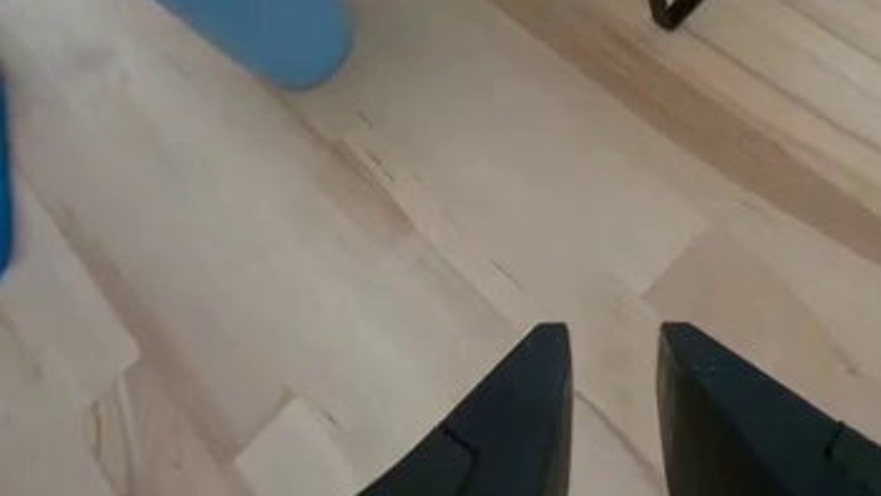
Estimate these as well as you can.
How far the fingers are from the light-blue cup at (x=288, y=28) (centimeters)?
Answer: approx 34.1 cm
